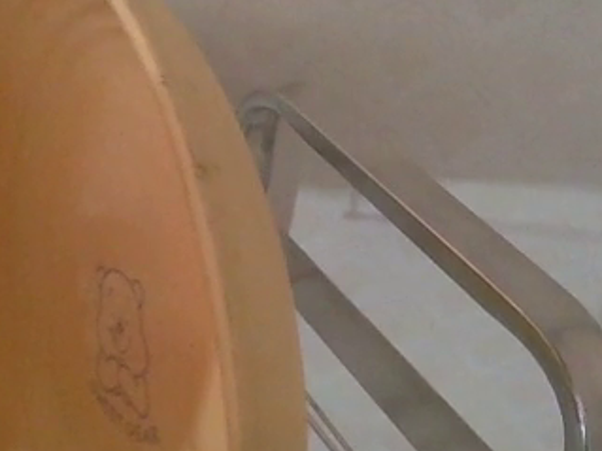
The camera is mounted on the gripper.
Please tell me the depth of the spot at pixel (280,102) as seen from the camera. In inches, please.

About 11.5 in.

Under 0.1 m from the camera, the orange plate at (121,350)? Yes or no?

No.

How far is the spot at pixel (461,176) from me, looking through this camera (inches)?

About 15.2 in.

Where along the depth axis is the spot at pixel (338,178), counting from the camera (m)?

About 0.391 m.

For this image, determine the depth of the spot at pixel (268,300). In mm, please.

About 109 mm.

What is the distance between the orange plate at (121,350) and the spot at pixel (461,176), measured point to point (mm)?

About 240 mm.

